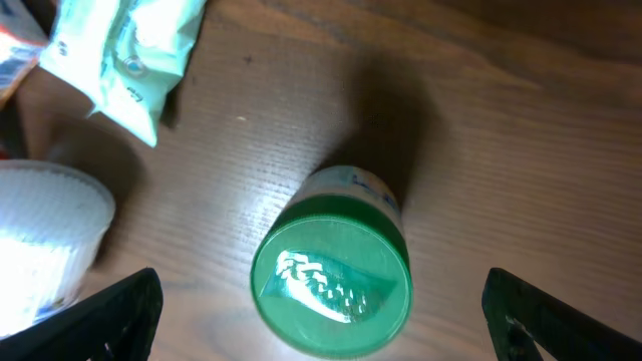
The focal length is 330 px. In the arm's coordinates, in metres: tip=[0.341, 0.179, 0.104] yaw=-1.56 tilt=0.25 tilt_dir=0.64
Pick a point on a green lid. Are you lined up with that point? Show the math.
Green lid: pixel (331, 282)
Going straight down, the gripper lands at: (329, 255)
Offset right in the image ≈ 0.001 m
Offset up in the image ≈ -0.011 m
Image right, in the arm's axes = (cos(yaw), sin(yaw)) = (cos(-1.56), sin(-1.56)) = (0.011, -1.000)
Image up, in the arm's axes = (-sin(yaw), cos(yaw)) = (1.000, 0.011)
Move = offset right × image right + offset up × image up = 0.001 × (0.011, -1.000) + (-0.011) × (1.000, 0.011) = (-0.011, -0.001) m
New position = tip + move = (0.341, 0.179) + (-0.011, -0.001) = (0.330, 0.178) m
Length of the move = √((-0.011)² + (-0.001)²) = 0.011 m
Lined up (within 0.02 m)? 0.011 < 0.02, so yes
